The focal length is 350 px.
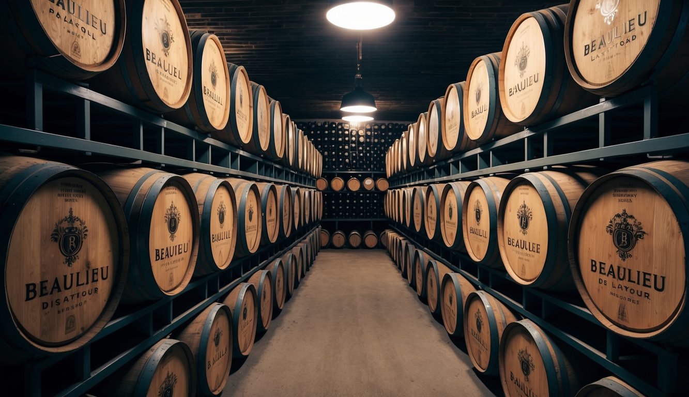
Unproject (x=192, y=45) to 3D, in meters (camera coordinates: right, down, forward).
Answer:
(-1.05, -1.06, 2.44)

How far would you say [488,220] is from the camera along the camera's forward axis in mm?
2672

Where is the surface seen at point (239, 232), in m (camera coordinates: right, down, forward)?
(-0.89, 0.28, 2.96)

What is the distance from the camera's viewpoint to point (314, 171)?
8.86 m

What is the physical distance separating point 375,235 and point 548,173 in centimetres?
873

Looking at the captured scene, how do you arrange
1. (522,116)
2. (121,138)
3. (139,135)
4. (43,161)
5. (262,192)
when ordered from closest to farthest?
(43,161)
(139,135)
(522,116)
(121,138)
(262,192)

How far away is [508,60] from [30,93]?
2.70 m

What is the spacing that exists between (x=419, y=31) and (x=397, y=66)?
153 centimetres

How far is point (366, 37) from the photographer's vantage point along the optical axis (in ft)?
19.8

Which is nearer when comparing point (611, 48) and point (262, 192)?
point (611, 48)

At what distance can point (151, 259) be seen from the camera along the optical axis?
5.67ft

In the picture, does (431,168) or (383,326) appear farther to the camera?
(431,168)

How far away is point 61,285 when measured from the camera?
1.23 metres

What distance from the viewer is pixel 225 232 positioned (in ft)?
8.86

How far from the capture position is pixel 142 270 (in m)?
1.67

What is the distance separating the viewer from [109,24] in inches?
57.1

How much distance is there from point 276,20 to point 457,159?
3718 mm

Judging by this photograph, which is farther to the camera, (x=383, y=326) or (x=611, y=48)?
(x=383, y=326)

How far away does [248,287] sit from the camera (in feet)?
10.7

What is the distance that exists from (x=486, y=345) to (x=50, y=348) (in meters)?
2.70

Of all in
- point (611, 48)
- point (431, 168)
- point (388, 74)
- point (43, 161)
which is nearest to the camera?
point (43, 161)

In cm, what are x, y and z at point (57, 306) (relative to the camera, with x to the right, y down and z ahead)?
(-98, 37, 121)

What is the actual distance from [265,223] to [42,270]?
2531mm
